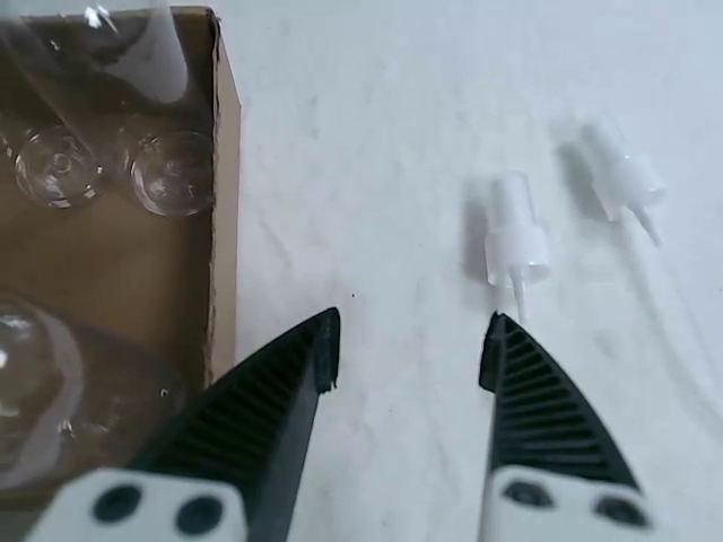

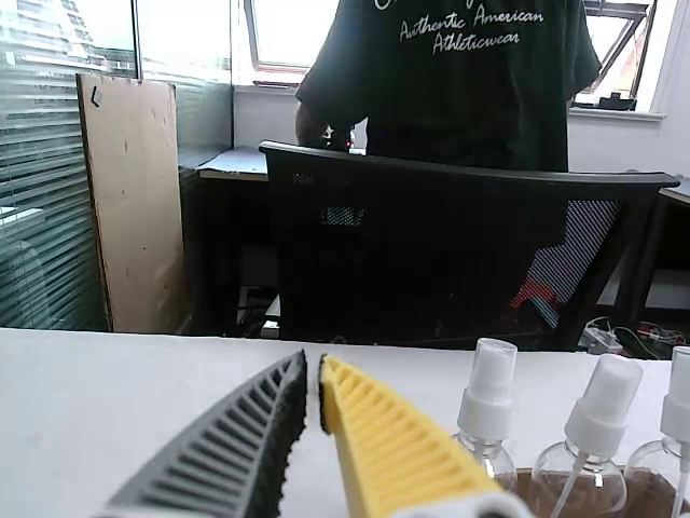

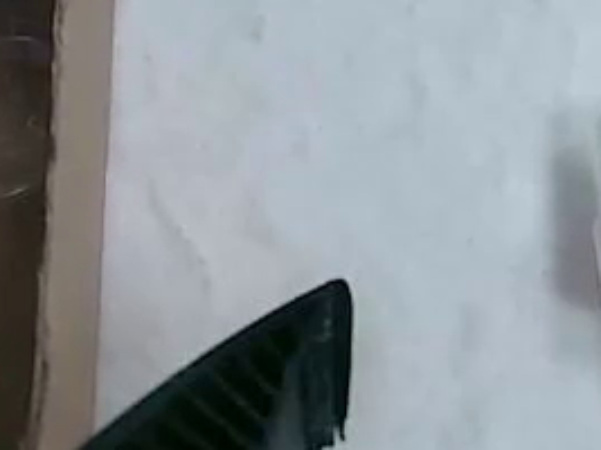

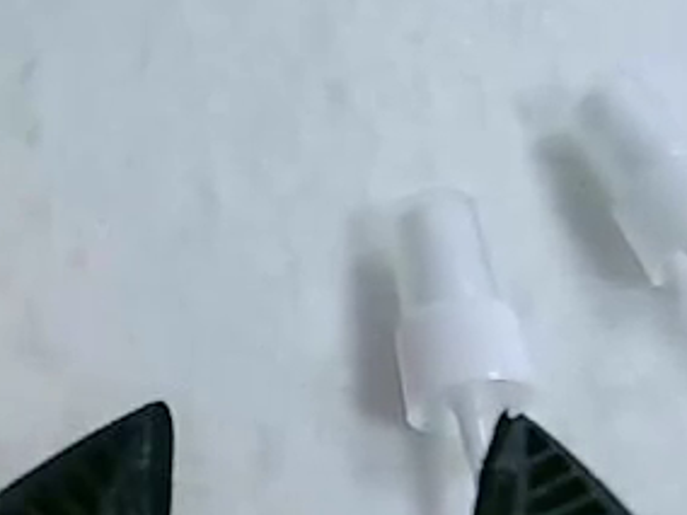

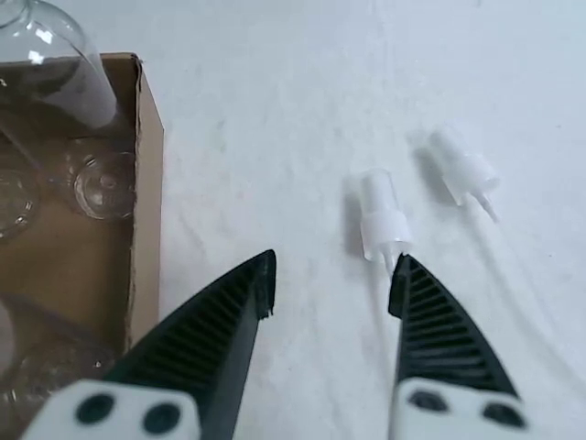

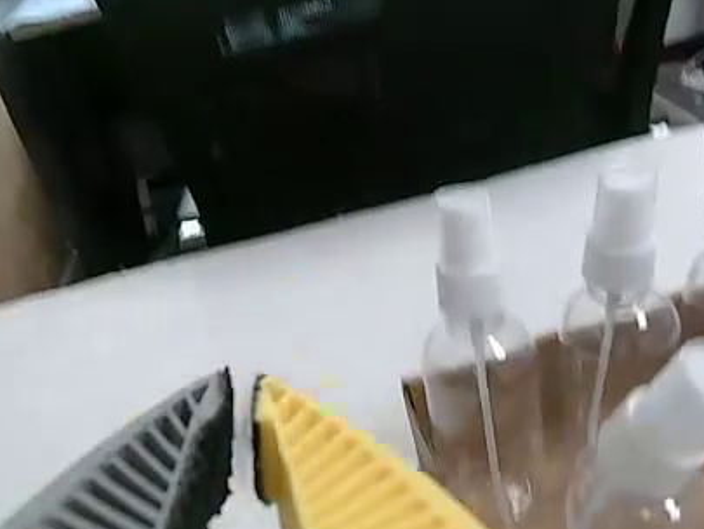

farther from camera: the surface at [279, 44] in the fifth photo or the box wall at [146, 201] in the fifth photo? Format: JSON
{"result": "surface at [279, 44] in the fifth photo"}
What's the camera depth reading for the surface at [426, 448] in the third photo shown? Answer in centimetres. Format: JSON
{"result_cm": 18.3}
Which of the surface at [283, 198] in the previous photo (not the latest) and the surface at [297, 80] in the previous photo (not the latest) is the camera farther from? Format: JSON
{"result": "surface at [297, 80] in the previous photo (not the latest)"}
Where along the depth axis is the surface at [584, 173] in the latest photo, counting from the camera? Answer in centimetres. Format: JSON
{"result_cm": 52.9}
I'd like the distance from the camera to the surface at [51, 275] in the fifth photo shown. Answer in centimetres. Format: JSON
{"result_cm": 18.6}
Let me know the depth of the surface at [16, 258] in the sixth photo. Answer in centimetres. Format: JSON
{"result_cm": 122.2}
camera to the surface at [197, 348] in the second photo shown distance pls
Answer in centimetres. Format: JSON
{"result_cm": 49.4}
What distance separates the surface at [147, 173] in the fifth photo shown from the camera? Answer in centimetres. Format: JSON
{"result_cm": 17.5}
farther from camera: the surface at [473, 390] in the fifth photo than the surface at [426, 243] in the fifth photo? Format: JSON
{"result": false}
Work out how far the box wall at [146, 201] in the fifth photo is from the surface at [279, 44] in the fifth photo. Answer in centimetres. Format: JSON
{"result_cm": 15.2}
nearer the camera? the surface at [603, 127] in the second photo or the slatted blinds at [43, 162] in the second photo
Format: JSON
{"result": "slatted blinds at [43, 162] in the second photo"}
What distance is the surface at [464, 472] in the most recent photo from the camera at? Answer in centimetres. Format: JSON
{"result_cm": 31.3}
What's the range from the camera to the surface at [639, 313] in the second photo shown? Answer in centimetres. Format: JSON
{"result_cm": 213.6}
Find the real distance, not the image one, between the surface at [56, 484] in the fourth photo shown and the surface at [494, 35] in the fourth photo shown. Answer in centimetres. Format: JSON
{"result_cm": 16.9}
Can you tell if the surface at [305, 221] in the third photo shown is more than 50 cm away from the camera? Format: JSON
{"result": false}
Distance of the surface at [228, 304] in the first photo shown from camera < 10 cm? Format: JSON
{"result": false}
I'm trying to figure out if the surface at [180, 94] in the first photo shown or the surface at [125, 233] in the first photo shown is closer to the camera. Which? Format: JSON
{"result": "surface at [180, 94] in the first photo shown"}
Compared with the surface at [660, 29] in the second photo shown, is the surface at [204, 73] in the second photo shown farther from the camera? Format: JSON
{"result": false}
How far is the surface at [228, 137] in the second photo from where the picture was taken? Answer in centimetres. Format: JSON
{"result_cm": 197.9}
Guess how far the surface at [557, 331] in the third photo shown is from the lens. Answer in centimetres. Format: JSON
{"result_cm": 19.2}
